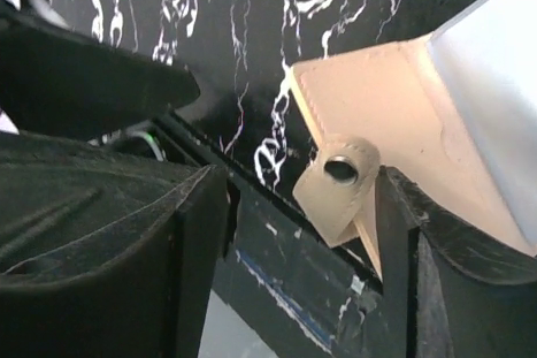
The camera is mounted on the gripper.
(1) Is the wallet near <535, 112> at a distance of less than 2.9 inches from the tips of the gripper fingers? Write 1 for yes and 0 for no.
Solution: 0
